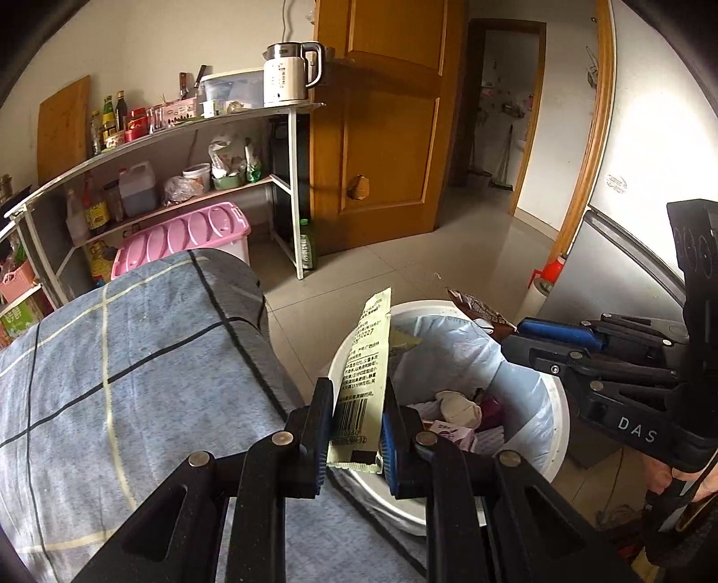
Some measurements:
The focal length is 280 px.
How far does the point at [428, 139] lie from the point of view of this shot?
(a) 0.558 metres
(b) 1.163 metres
b
From the camera's point of view, is the point at [466, 117] more than 1 metre away?
(a) Yes
(b) No
a
The point at [200, 367] vs the point at [356, 114], which is nearer the lens?
(a) the point at [200, 367]
(b) the point at [356, 114]
a
What distance separates the point at [210, 251] from the camera?
(a) 0.407 metres
(b) 0.089 metres
(c) 0.191 metres
a
For the point at [558, 158] and the point at [275, 466], which is farther from the camera?
(a) the point at [275, 466]
(b) the point at [558, 158]
b
Determine the distance from the point at [210, 251] to the point at [356, 114].
(a) 1.610 metres
(b) 2.811 metres
(c) 0.921 metres
(d) 0.528 metres
c
